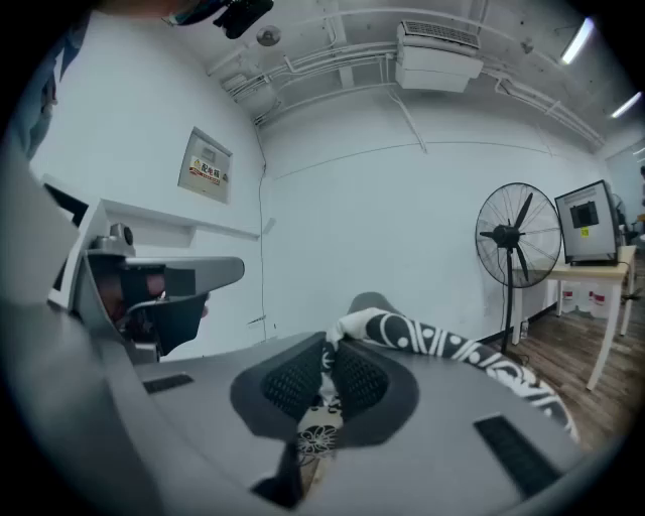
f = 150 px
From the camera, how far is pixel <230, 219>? 112.7 cm, roughly.
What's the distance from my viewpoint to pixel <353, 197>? Close to 142.0 cm.
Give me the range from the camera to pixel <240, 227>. 122.2 cm.
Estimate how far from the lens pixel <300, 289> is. 146.9 cm or so.
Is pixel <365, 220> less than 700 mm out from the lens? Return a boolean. false
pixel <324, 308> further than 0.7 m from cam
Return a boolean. true
